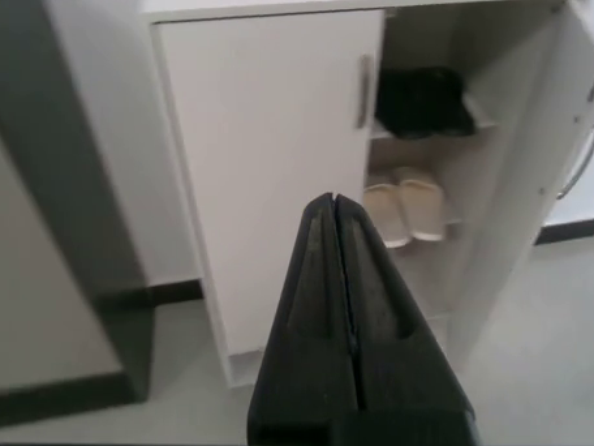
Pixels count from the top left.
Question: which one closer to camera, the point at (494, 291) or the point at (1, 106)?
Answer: point at (1, 106)

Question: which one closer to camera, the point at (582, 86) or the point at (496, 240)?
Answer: point at (582, 86)

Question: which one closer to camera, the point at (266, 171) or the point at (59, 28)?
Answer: point at (266, 171)

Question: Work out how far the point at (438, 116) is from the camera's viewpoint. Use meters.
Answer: 0.635

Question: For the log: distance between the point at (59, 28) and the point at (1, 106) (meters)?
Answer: 0.245

